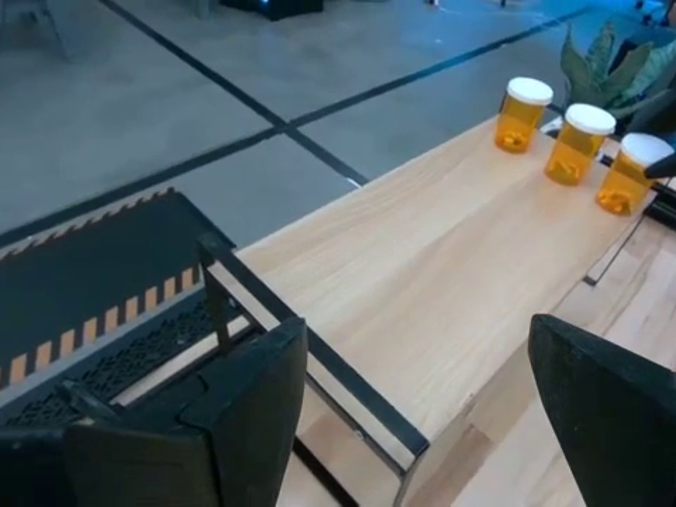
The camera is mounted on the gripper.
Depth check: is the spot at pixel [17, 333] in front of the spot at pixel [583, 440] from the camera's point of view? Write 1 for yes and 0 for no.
0

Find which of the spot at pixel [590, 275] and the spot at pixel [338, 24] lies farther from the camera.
spot at pixel [338, 24]

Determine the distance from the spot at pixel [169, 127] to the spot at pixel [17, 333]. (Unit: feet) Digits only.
3.8

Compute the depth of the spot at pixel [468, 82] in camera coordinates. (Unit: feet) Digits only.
9.2

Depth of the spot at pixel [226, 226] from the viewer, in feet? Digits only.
5.8

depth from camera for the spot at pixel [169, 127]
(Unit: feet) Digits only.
7.3

